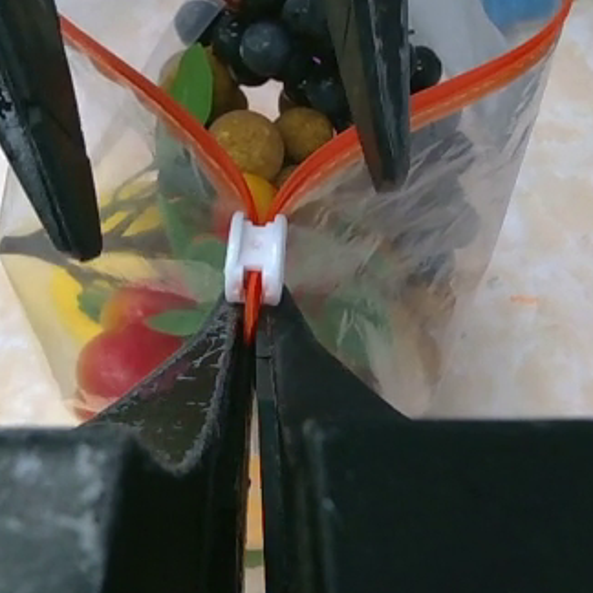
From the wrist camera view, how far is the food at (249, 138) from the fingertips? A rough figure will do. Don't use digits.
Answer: Nine centimetres
